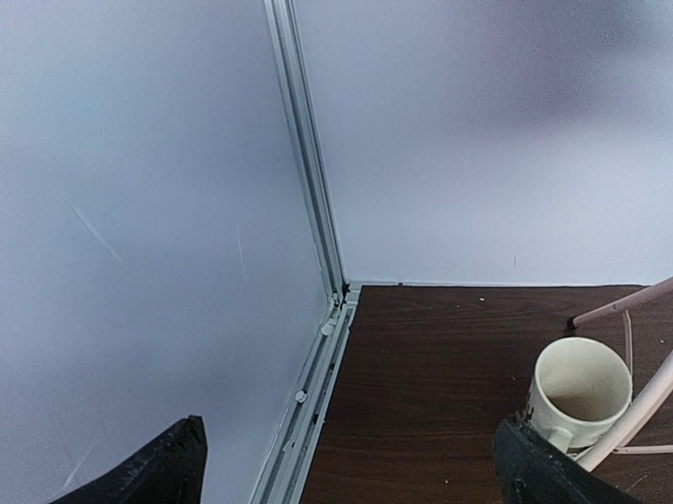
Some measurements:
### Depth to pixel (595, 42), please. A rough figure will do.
about 326 mm

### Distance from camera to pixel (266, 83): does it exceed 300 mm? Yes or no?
yes

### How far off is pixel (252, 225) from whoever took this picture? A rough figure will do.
about 391 mm

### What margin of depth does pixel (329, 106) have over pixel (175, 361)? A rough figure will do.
about 215 mm

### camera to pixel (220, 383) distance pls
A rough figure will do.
about 320 mm

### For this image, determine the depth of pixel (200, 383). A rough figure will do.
about 291 mm

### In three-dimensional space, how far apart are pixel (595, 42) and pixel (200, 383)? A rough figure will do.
about 616 mm

